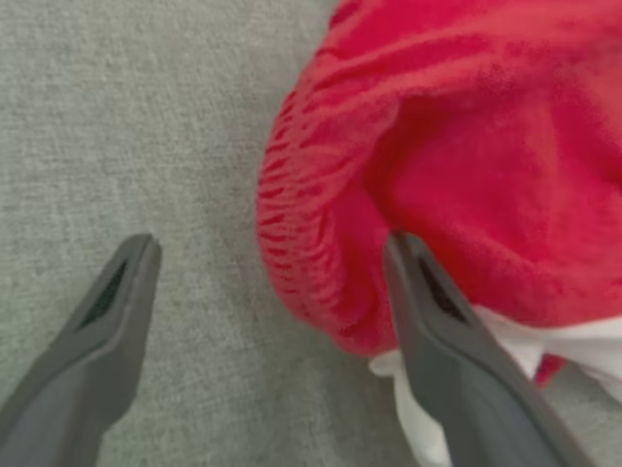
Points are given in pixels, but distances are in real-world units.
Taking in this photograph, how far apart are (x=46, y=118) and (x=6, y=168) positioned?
0.051ft

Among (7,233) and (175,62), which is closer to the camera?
(7,233)

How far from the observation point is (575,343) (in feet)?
0.383

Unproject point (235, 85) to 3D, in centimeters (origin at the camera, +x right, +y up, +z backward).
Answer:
(-2.0, 4.0, -14.7)

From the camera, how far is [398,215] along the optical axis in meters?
0.115

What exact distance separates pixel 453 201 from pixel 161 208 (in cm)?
6.2

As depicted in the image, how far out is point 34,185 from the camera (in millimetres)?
111

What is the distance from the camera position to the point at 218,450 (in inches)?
4.24

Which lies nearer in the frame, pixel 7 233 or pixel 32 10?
pixel 7 233

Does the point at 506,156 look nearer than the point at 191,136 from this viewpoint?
Yes

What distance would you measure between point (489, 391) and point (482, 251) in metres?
0.043

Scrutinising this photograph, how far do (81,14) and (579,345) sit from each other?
0.139 m

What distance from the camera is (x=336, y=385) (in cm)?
12.5

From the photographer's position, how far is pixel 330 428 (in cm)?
12.0

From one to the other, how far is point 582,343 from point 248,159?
84mm

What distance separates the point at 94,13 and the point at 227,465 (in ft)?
0.372

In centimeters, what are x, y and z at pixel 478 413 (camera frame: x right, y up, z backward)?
(2.1, -2.3, -7.3)

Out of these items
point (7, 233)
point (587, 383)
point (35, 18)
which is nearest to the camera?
point (7, 233)

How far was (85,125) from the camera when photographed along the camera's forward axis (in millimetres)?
122

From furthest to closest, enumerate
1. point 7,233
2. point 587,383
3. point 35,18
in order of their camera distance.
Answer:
point 587,383, point 35,18, point 7,233

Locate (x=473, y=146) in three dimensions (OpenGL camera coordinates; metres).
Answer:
(0.032, 0.017, -0.112)

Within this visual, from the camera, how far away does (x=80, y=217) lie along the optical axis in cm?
11.2

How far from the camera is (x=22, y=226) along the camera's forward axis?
106 mm
